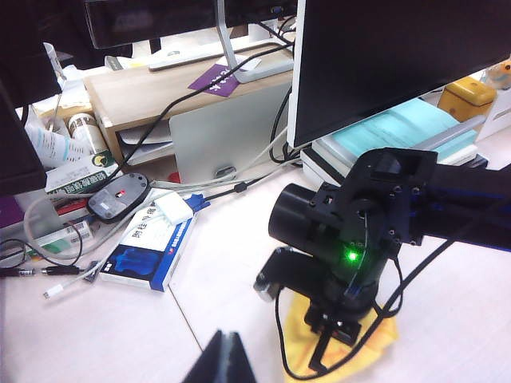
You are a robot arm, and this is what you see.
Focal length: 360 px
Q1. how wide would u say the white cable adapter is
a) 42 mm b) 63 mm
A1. a

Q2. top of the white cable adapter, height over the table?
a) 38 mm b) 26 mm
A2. a

